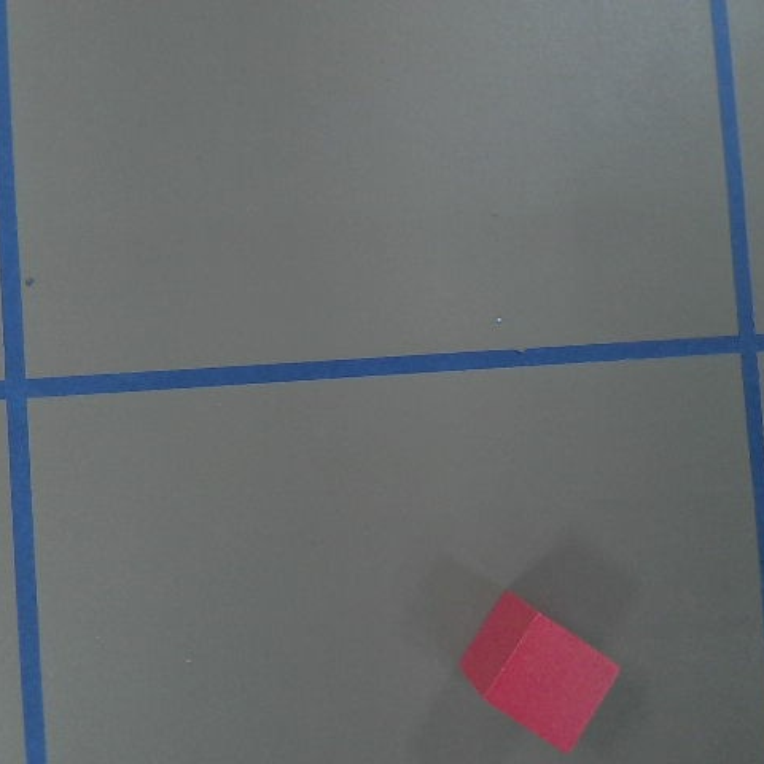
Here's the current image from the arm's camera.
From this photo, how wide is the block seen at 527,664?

0.068 m.

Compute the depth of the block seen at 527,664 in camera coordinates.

0.356 m.

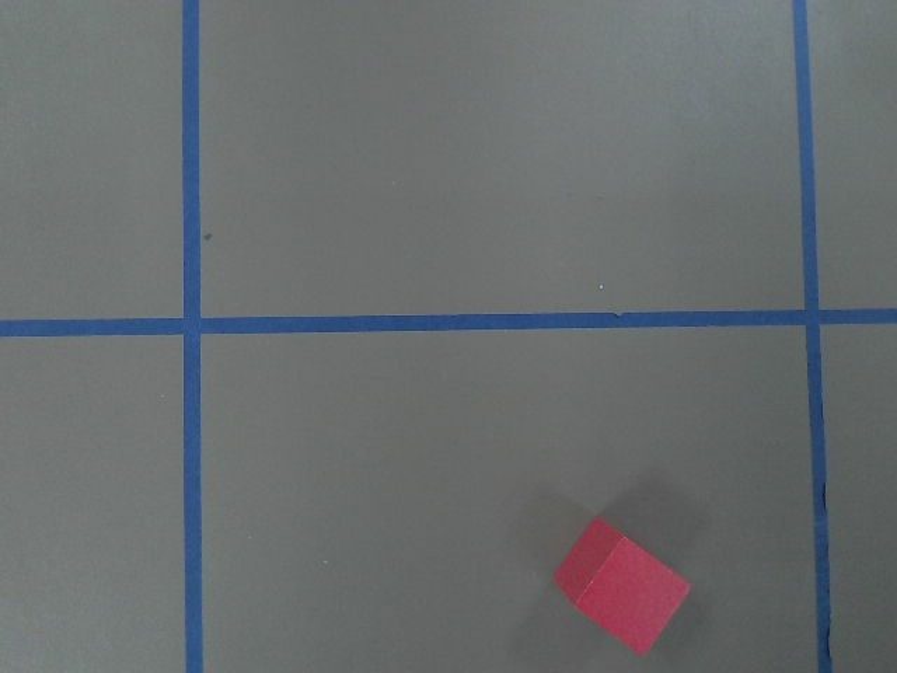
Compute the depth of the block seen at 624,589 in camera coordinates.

0.370 m.

